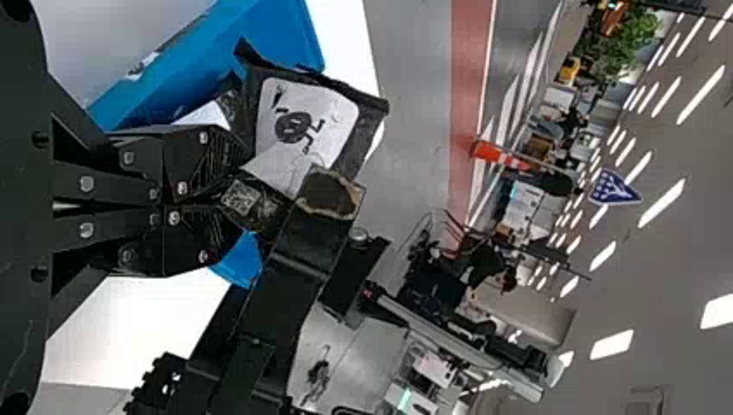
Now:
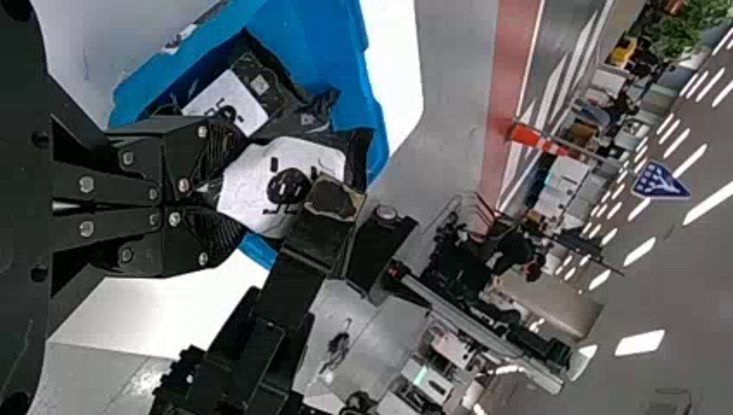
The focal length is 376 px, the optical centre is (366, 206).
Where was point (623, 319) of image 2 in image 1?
[595, 322]
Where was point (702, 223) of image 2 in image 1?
[655, 225]
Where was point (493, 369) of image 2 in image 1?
[476, 386]
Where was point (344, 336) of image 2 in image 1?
[324, 364]
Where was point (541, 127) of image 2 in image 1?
[502, 143]
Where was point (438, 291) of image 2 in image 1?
[414, 309]
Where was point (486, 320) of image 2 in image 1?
[465, 336]
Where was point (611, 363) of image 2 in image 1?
[587, 367]
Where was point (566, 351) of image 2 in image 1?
[542, 358]
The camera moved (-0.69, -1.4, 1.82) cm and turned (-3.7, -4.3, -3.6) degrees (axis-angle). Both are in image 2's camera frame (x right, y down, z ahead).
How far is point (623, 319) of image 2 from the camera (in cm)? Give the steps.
Same point in image 1: (595, 322)
Lens distortion: small
With the camera's turn undone = (595, 322) rotated by (3.7, 4.3, 3.6) degrees = (623, 316)
Parallax in y = 316 − 319 = -3 px, too small to triangulate
Depth ≈ 497.7 cm
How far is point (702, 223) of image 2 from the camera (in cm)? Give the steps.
Same point in image 1: (655, 225)
Lens distortion: small
With the camera's turn undone = (655, 225) rotated by (3.7, 4.3, 3.6) degrees = (701, 221)
Parallax in y = 221 − 223 = -2 px, too small to triangulate
Depth ≈ 455.0 cm
